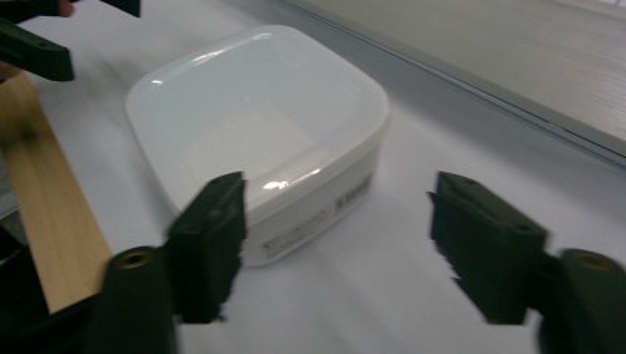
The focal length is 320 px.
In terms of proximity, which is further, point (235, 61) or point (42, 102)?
point (42, 102)

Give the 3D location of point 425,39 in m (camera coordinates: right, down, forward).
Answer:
(0.094, -0.114, 0.265)

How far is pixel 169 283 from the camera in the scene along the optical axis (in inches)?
2.39

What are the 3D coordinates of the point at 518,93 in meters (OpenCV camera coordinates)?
(0.140, -0.056, 0.215)

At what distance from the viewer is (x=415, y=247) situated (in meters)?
0.175

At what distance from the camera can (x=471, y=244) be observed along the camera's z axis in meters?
0.078

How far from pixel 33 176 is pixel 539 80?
1.278 ft

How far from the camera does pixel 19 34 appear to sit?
17.6 cm

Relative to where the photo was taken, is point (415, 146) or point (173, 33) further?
point (173, 33)

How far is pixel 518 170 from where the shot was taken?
19.7cm

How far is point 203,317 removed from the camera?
0.227 feet

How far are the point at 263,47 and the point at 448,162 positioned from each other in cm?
13.4

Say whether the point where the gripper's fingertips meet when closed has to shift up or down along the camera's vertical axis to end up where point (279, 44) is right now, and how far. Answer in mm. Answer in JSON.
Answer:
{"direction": "up", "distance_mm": 81}

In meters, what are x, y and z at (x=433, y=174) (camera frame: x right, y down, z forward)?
(0.076, -0.001, 0.202)

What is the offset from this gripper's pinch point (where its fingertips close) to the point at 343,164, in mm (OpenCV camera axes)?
(4, -12, 25)

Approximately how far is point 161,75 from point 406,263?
0.542ft

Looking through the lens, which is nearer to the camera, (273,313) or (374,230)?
(273,313)

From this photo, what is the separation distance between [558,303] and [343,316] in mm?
112

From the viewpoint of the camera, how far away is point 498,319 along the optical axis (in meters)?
0.071

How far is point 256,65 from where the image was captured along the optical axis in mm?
174

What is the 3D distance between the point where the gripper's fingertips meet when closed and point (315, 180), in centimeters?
2.1

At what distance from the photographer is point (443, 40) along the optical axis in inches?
10.25

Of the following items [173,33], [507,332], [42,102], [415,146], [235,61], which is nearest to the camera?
[507,332]

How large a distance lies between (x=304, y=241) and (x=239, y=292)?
44 millimetres

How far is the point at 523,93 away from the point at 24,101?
1.465 ft

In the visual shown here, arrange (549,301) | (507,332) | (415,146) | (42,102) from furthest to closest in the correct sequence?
(42,102)
(415,146)
(507,332)
(549,301)

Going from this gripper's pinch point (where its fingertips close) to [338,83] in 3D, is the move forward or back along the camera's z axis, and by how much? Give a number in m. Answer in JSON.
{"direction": "forward", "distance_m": 0.046}
